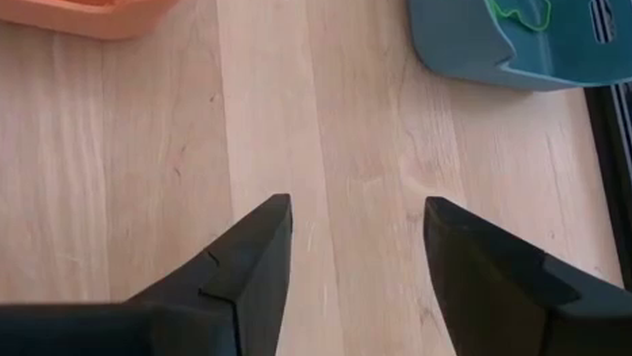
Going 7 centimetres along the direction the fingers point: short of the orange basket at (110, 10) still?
No.
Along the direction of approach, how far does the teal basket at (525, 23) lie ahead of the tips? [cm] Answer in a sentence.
Counting only the direction the gripper points, the teal basket at (525, 23) is ahead of the jaw tips by 22.5 centimetres.
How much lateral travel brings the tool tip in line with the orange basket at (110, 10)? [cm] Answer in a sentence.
For the fingers to line up with the orange basket at (110, 10), the hand should shift 7.2 centimetres left.
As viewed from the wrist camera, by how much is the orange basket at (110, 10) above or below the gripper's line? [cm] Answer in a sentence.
On the wrist cam picture, the orange basket at (110, 10) is away from where the fingers aim, vertically, by 4.6 centimetres up.
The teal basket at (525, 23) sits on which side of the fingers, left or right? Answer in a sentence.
The side of the gripper that the teal basket at (525, 23) is on is the right.
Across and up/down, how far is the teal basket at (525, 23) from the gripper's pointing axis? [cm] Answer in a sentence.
The alignment correction needed for the teal basket at (525, 23) in the end effector's frame is 13.5 centimetres right and 2.3 centimetres up.
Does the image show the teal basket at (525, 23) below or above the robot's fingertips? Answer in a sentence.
In the image, the teal basket at (525, 23) is above the robot's fingertips.
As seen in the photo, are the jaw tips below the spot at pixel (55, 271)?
No.
